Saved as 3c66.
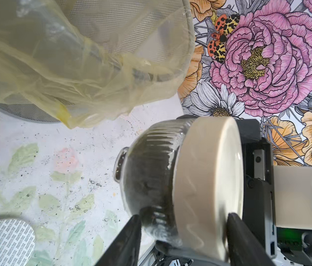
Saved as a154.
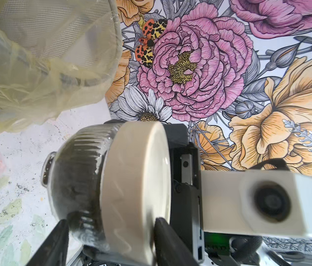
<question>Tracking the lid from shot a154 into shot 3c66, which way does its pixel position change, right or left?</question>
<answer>right</answer>
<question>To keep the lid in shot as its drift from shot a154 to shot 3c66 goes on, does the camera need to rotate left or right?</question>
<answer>right</answer>
